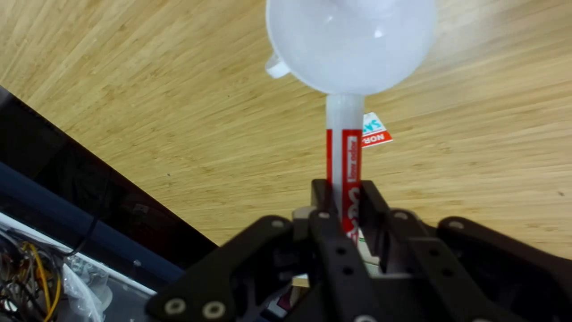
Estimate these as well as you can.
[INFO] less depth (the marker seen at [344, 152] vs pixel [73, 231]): marker seen at [344, 152]
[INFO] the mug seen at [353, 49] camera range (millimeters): 136
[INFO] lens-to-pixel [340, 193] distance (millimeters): 156
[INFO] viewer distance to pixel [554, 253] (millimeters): 371
